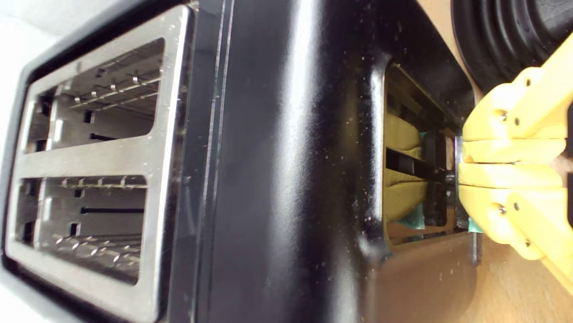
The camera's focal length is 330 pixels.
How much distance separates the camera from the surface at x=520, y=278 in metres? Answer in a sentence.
The camera is 0.286 m from the surface at x=520, y=278.

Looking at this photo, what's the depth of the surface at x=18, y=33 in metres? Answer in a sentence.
It's about 0.482 m away.

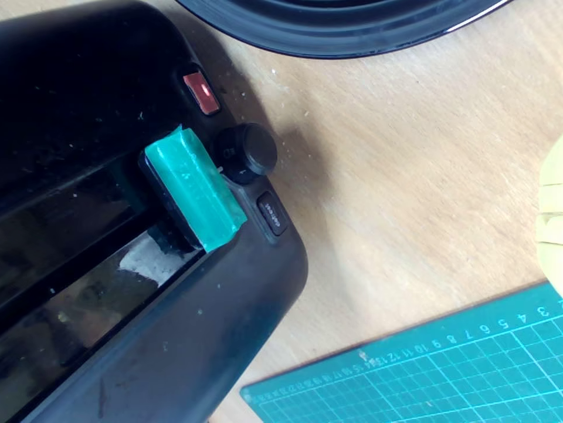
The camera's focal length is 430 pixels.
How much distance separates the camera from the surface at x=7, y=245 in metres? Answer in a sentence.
The camera is 0.176 m from the surface at x=7, y=245.

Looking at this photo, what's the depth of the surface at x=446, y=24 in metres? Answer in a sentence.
It's about 0.217 m away.

